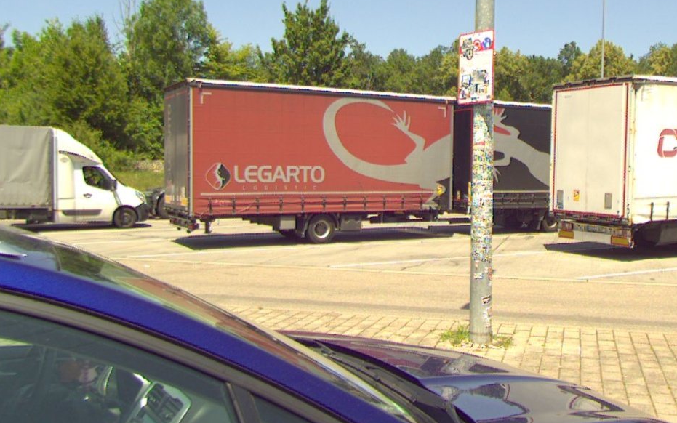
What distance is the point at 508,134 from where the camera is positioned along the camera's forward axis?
863 inches

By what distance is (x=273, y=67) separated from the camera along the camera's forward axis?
44308 millimetres

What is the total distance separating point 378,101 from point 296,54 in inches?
982

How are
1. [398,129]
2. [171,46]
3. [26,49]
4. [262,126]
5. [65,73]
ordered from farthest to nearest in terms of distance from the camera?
1. [26,49]
2. [171,46]
3. [65,73]
4. [398,129]
5. [262,126]

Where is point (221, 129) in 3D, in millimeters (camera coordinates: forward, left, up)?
(17892, 2860, 1950)

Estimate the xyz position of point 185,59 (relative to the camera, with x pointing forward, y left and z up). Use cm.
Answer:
(4126, 863, 827)

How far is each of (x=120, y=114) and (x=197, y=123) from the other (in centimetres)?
2273

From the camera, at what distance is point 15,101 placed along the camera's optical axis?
3745cm

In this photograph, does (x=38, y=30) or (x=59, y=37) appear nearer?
(x=59, y=37)

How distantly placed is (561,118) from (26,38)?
38.5 meters

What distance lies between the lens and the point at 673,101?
15.9m

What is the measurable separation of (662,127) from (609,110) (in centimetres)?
131

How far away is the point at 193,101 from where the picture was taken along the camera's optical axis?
17544 millimetres

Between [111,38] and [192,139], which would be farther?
[111,38]

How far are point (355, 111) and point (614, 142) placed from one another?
6.97m

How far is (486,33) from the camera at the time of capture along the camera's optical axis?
20.9 ft

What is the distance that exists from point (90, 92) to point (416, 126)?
2344cm

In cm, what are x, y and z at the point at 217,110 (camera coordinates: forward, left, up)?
(1779, 294, 239)

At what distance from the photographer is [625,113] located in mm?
15385

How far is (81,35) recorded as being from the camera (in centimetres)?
4363

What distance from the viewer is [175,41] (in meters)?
45.0

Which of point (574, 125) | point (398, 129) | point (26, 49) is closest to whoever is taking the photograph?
point (574, 125)
